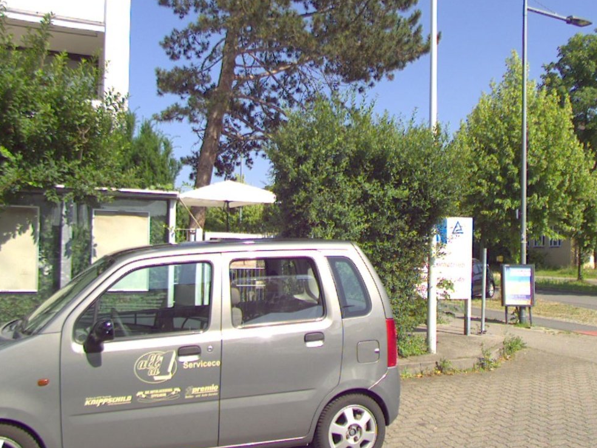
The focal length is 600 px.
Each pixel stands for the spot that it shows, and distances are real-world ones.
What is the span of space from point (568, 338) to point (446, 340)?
11.8 feet

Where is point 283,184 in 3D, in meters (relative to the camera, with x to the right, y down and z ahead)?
(-0.19, -0.46, 7.38)

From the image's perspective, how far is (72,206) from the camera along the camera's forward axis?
20.9 feet

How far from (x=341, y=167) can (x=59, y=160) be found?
3.15 m

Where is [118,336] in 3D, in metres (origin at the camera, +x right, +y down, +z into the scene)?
(-1.56, 0.94, 5.16)

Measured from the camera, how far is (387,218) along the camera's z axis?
7428mm

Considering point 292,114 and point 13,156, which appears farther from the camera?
point 292,114

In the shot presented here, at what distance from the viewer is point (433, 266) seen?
8.23m

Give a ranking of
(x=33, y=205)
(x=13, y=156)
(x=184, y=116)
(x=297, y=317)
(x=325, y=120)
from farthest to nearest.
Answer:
(x=184, y=116) → (x=325, y=120) → (x=33, y=205) → (x=13, y=156) → (x=297, y=317)

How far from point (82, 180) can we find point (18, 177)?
67 cm

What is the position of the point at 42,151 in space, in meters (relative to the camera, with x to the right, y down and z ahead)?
(-2.62, -0.71, 6.14)

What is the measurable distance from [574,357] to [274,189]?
4.96 metres

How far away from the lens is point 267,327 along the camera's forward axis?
544 centimetres

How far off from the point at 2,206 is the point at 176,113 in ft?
24.4

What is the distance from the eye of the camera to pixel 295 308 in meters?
5.07

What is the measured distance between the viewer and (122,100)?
6.80 m

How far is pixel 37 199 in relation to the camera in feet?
20.9

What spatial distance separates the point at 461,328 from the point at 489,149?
12.9 meters

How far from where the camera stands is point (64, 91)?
5892 mm

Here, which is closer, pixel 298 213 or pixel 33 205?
pixel 33 205

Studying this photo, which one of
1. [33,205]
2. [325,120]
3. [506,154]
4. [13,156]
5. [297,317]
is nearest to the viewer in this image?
[297,317]

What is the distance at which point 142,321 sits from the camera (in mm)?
5164

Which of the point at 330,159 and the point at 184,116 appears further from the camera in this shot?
the point at 184,116
